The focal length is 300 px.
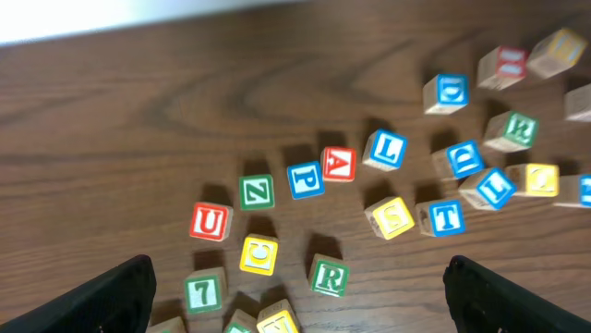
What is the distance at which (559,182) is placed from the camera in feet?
1.020

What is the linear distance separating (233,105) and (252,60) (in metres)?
0.053

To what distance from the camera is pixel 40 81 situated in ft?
1.003

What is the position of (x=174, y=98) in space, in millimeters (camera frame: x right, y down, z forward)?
(-127, -71, 310)

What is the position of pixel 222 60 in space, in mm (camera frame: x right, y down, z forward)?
(-80, -112, 317)

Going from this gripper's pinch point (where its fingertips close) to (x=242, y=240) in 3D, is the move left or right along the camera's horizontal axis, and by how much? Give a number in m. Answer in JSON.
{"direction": "left", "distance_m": 0.054}

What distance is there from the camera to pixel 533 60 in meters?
0.320

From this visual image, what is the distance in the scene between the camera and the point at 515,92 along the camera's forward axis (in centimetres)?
32.8

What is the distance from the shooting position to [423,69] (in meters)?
0.326

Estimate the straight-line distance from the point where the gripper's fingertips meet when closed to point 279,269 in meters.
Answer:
0.213

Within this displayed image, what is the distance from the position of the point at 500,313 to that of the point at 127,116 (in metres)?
0.336

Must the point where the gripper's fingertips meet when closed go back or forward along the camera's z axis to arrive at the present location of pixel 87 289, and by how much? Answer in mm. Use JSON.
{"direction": "back", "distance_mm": 26}

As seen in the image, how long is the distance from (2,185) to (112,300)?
32.8cm

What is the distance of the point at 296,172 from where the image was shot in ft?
0.909

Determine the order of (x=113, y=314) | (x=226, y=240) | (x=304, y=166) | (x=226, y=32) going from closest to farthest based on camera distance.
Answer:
(x=113, y=314) → (x=304, y=166) → (x=226, y=240) → (x=226, y=32)

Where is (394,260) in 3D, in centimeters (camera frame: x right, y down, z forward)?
(9.9, 9.4, 30.3)

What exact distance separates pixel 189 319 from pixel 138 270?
0.240m

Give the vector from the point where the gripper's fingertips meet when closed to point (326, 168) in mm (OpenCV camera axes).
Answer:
(28, -32, 184)

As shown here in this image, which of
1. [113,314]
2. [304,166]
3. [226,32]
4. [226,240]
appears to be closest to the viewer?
[113,314]

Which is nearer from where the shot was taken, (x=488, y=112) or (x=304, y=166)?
(x=304, y=166)

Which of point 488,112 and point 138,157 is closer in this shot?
point 138,157

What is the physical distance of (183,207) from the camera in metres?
0.299

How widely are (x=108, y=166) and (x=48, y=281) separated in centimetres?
12.2

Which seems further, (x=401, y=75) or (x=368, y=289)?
(x=401, y=75)

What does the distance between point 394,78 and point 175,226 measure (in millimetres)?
275

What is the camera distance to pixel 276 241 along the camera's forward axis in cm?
28.0

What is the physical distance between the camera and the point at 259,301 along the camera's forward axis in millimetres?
293
